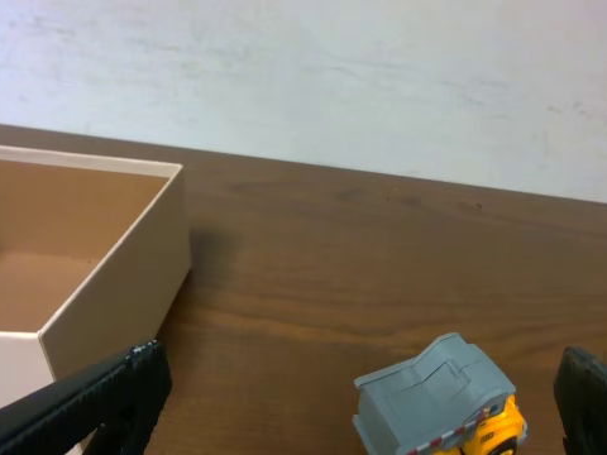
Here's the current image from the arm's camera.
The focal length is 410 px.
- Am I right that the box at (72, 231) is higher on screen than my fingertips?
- Yes.
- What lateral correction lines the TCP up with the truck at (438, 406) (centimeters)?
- For the truck at (438, 406): 4.2 centimeters to the right.
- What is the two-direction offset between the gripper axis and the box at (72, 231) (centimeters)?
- Aligning the claw with the box at (72, 231) in the gripper frame takes 24.8 centimeters to the left and 8.0 centimeters down.
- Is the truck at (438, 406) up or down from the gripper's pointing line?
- To aim directly at the truck at (438, 406), the end effector must shift, in its own frame, down.
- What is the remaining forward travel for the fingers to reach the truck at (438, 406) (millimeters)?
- I'd say 82 millimeters.
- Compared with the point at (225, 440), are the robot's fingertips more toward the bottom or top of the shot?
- The robot's fingertips are closer to the top edge than the point at (225, 440).
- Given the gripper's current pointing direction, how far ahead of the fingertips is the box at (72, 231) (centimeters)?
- About 24.6 centimeters.
